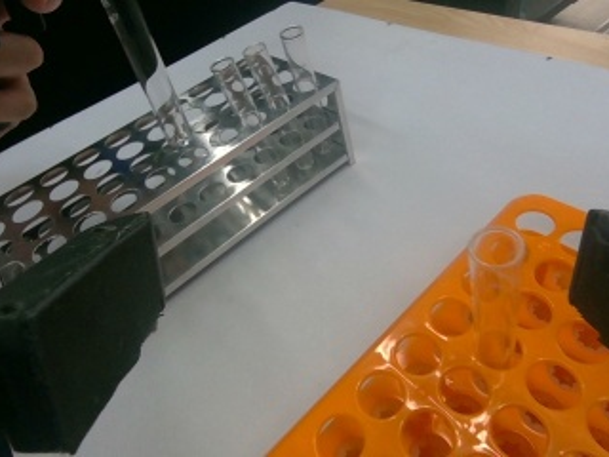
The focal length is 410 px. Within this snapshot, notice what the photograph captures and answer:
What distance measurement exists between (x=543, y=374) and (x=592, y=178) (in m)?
0.176

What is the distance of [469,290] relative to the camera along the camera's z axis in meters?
0.180

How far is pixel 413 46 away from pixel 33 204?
1.247ft

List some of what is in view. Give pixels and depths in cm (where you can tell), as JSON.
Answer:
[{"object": "orange rack", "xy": [465, 391], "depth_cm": 15.3}, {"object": "lone tube", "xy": [493, 290]}]

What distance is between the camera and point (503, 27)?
46.2 cm

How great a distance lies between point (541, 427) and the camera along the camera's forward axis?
0.137 meters

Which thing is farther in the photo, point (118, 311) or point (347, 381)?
point (347, 381)

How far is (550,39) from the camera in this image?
0.422m

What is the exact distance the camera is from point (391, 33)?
47.3 centimetres

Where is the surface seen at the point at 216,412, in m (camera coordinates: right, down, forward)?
(-0.047, 0.098, 0.223)

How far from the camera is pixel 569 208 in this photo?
7.56 inches

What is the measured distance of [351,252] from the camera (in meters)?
0.272

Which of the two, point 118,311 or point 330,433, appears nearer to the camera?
point 118,311

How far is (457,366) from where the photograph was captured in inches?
6.22

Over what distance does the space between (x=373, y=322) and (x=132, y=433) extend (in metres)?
0.143

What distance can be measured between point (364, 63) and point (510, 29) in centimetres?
18.0

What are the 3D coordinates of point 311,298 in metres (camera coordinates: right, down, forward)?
(0.005, 0.043, 0.256)

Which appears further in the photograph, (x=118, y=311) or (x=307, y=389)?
(x=307, y=389)
